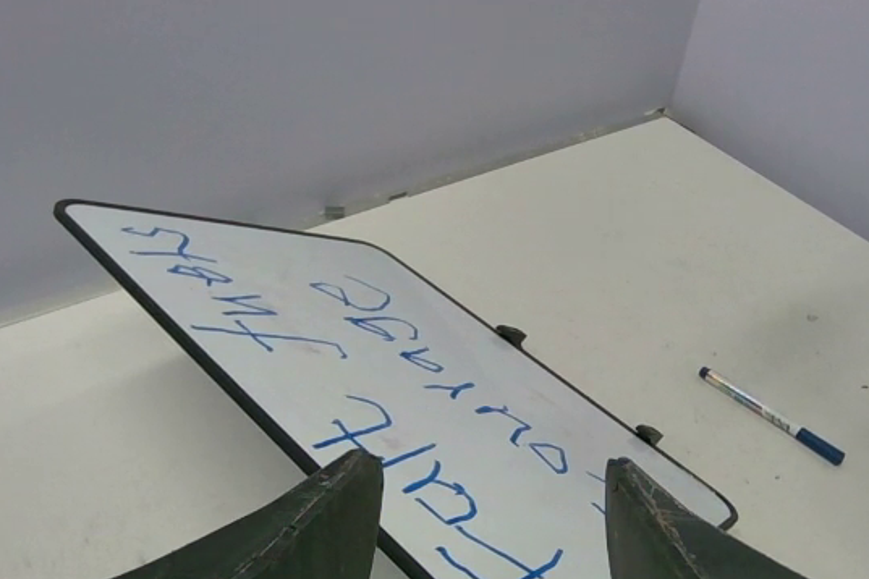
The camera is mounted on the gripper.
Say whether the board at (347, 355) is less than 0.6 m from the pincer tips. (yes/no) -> yes
